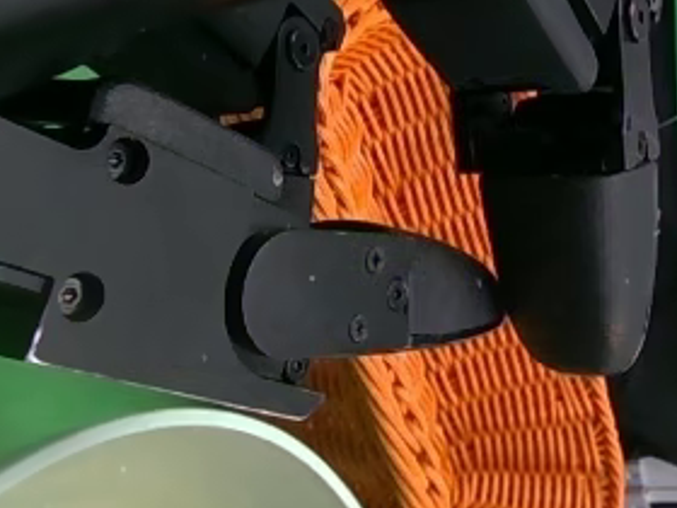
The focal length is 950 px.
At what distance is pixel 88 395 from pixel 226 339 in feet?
0.68

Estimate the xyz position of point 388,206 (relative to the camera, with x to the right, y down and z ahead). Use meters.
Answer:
(0.023, -0.022, 0.435)

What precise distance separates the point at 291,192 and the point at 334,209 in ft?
0.51

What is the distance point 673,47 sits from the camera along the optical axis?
82.2cm

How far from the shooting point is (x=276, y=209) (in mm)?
112

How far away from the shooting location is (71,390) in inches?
11.70

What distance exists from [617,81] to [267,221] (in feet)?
0.23

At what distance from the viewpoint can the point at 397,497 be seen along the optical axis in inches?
11.61

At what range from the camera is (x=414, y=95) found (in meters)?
0.42

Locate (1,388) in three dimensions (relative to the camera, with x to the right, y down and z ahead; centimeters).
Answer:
(-8.9, 3.5, 27.7)

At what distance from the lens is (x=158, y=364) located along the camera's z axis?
9.9cm

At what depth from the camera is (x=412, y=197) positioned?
43.4 centimetres

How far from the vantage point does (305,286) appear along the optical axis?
11.5 centimetres

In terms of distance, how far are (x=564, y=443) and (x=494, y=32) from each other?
15.16 inches

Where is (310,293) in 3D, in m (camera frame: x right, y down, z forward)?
(-0.003, 0.005, 0.116)

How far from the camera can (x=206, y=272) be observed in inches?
4.01

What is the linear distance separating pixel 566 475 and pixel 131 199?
41.4cm

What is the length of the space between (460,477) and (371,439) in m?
0.19
